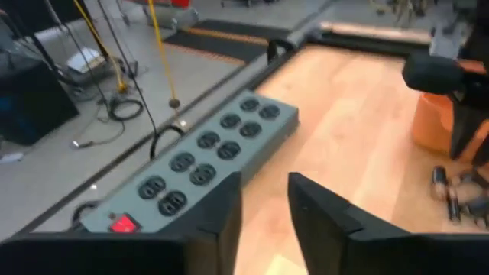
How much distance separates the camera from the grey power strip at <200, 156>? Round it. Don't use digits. thirty-four centimetres
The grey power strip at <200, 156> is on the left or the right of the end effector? left
